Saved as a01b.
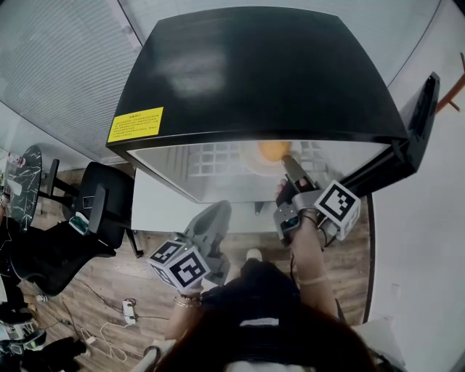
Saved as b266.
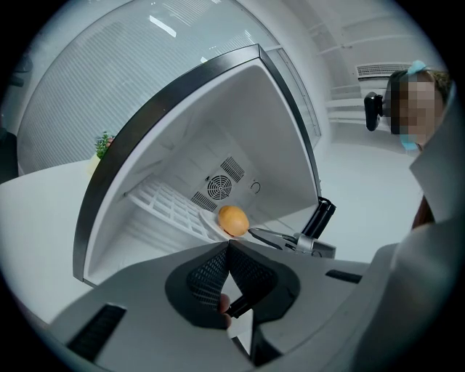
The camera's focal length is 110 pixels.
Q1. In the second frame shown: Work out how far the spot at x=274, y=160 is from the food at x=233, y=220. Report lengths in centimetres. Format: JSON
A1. {"estimate_cm": 18.0}

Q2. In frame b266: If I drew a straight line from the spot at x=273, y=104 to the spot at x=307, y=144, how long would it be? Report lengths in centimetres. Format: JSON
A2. {"estimate_cm": 9.2}

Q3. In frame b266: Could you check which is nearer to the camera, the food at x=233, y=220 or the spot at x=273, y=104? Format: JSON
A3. {"estimate": "spot at x=273, y=104"}

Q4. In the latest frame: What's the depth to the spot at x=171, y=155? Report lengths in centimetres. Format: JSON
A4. {"estimate_cm": 25.8}

